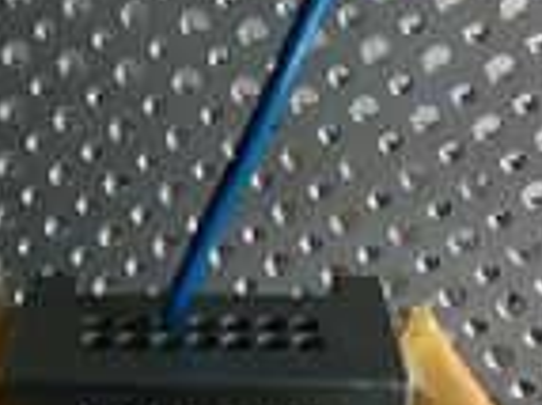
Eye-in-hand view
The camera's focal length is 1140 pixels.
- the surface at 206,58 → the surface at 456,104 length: 8.3 centimetres.
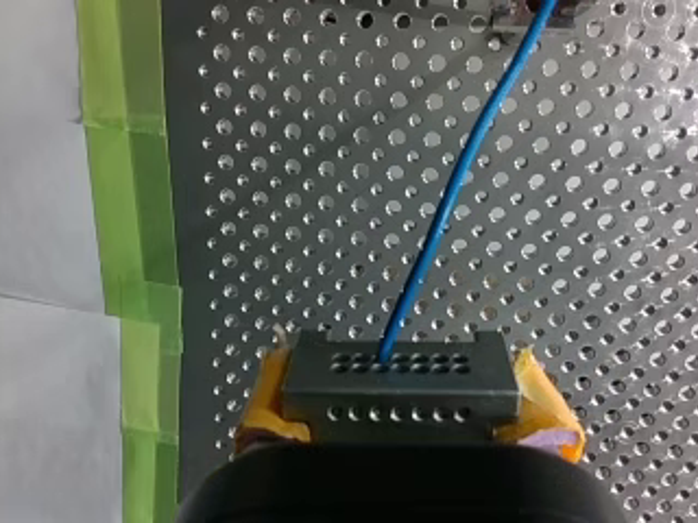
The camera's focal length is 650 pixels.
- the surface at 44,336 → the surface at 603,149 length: 37.1 centimetres.
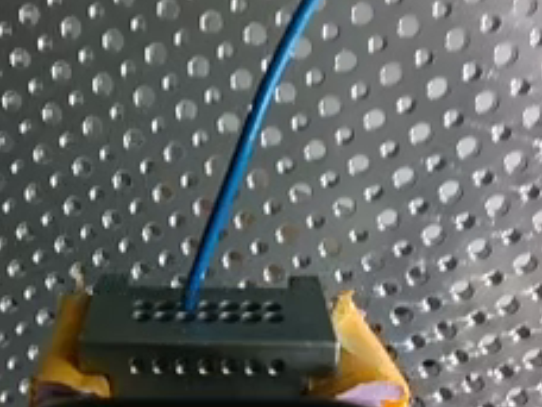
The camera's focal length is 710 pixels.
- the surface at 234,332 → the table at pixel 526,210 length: 23.4 centimetres.
